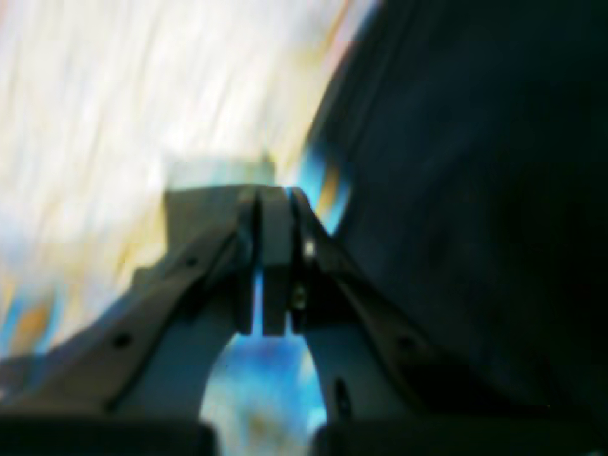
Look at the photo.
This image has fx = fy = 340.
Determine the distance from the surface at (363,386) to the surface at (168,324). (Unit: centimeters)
approx 4.0 cm
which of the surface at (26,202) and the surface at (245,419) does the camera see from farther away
The surface at (245,419) is farther.
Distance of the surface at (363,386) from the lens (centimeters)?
Maybe 6.7 cm.
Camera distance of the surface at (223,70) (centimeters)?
It's 9.3 cm away.
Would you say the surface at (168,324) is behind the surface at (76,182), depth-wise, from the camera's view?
no
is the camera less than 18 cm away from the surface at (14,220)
yes
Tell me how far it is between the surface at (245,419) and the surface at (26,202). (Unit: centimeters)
It's about 10.0 cm.
